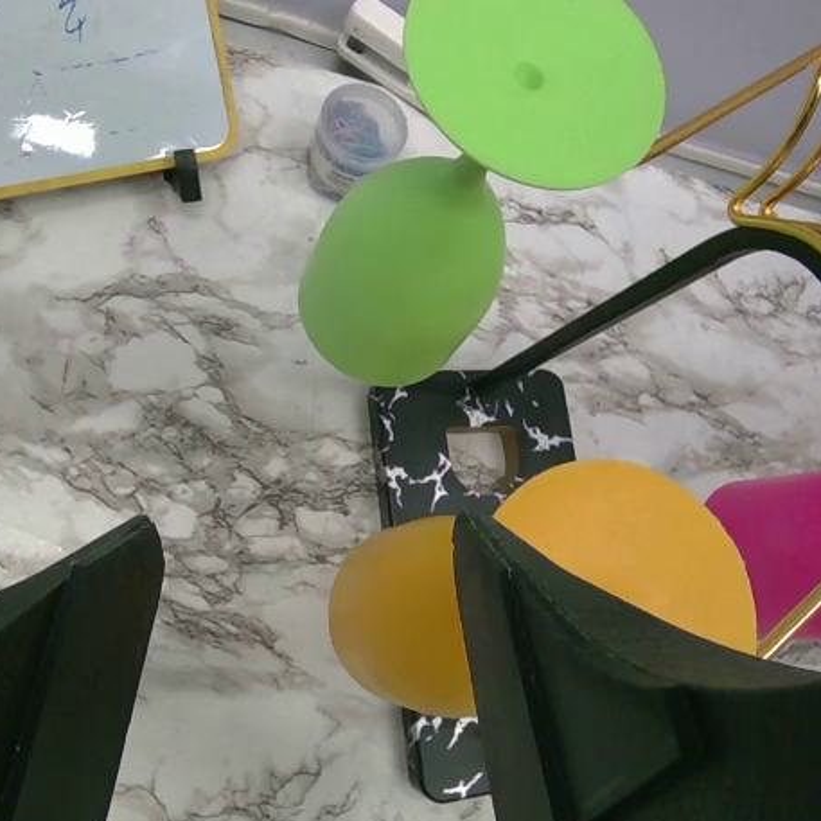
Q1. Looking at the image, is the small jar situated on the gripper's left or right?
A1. right

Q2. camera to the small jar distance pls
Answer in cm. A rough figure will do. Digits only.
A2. 46

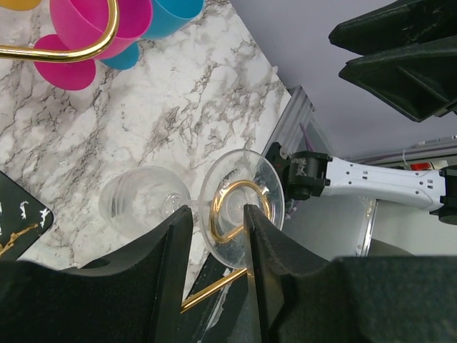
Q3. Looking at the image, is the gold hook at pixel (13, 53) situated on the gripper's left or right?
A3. left

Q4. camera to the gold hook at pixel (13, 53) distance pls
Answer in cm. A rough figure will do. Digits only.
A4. 10

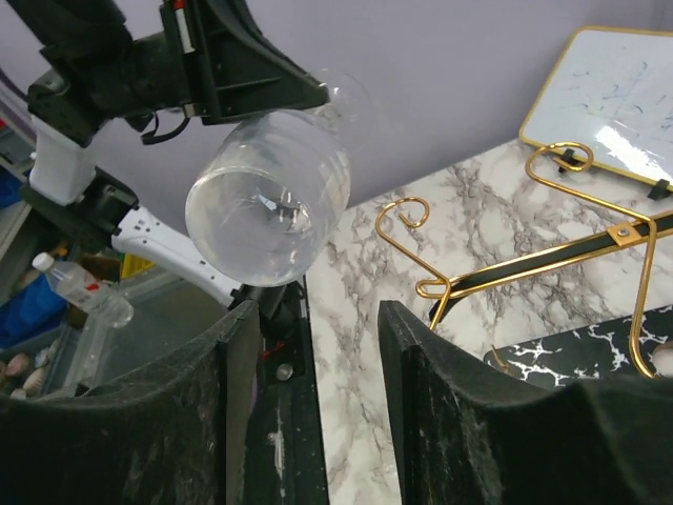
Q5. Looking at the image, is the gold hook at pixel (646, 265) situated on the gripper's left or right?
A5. right

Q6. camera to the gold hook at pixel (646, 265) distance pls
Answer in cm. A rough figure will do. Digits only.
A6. 28

